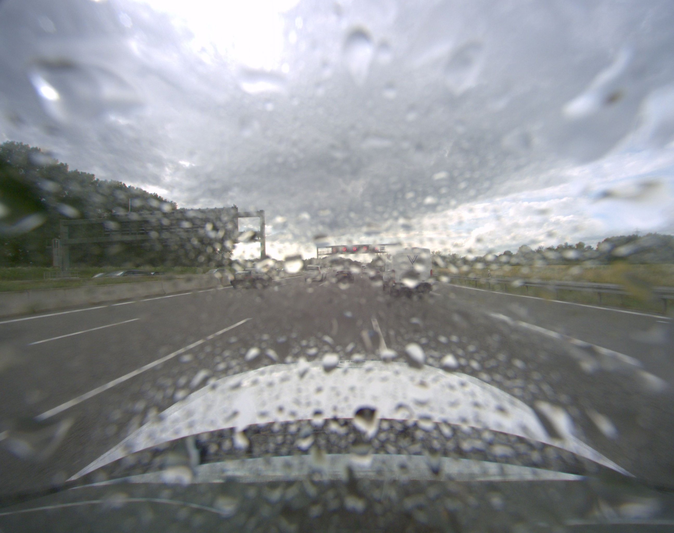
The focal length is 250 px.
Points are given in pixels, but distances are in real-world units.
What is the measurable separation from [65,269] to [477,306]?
5641cm

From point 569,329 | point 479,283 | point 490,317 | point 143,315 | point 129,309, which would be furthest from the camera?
point 479,283

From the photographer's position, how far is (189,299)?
13.1m

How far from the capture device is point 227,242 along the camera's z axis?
38.6m

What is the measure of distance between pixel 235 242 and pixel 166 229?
38.3 feet

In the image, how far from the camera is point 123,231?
4001cm

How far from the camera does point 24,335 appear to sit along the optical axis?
593 cm

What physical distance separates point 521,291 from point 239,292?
57.6 ft

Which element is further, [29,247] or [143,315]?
[29,247]

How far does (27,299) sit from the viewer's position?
898cm

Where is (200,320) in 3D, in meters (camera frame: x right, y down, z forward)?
(-4.15, 1.62, 7.41)

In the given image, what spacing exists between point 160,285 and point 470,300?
16857 mm

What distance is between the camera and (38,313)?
8945 millimetres

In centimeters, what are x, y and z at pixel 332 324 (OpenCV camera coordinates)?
(-25, 159, 680)

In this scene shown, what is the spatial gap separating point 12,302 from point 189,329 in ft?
24.9

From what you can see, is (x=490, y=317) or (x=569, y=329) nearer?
(x=569, y=329)

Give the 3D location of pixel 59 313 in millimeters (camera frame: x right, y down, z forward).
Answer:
(-9957, 1687, 8899)

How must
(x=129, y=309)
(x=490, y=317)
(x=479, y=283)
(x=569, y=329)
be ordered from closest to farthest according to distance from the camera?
(x=569, y=329) < (x=490, y=317) < (x=129, y=309) < (x=479, y=283)

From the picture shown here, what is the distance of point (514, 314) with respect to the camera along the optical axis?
779 cm

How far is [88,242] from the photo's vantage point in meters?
38.8

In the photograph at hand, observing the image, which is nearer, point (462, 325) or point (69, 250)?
point (462, 325)

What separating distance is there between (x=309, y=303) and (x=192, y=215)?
34883 mm

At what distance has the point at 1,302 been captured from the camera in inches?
327
